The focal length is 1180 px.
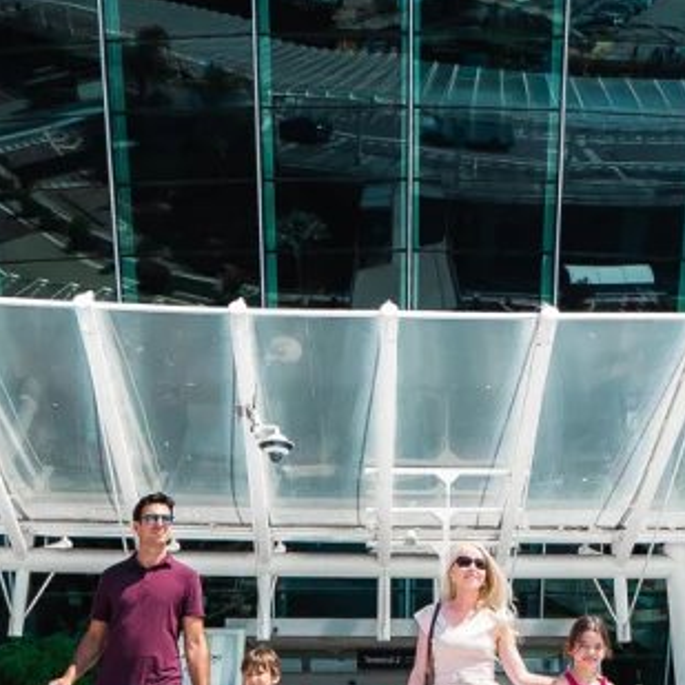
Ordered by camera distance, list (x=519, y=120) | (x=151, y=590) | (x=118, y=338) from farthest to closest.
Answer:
1. (x=519, y=120)
2. (x=118, y=338)
3. (x=151, y=590)

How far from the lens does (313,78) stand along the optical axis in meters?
21.8

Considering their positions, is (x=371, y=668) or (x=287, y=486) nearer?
(x=287, y=486)

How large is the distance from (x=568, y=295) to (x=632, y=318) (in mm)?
8929

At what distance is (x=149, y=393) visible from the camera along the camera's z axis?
14.4 m

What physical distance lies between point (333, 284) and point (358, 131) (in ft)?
9.41

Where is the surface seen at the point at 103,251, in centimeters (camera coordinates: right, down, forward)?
(-451, -169, 2239)

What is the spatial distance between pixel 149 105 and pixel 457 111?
5.64 metres

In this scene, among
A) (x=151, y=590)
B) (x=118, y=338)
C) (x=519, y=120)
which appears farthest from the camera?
(x=519, y=120)

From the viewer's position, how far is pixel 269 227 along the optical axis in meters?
22.3

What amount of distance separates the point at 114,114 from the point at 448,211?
21.1 feet

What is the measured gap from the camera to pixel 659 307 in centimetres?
2253

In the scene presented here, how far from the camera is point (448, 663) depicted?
555cm

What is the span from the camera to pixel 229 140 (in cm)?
2201

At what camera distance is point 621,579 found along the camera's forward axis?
1614 centimetres

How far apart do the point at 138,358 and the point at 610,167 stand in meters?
11.4

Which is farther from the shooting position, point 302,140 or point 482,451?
point 302,140

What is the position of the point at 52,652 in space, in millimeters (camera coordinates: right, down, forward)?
(-5477, 5851, 21819)

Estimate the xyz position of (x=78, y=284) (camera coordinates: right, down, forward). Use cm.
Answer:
(-501, -108, 2255)

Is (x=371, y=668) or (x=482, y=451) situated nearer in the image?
(x=482, y=451)

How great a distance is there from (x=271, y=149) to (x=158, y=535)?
16.8 metres

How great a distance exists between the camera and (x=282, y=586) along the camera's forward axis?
23857 mm

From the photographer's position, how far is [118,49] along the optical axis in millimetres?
21748
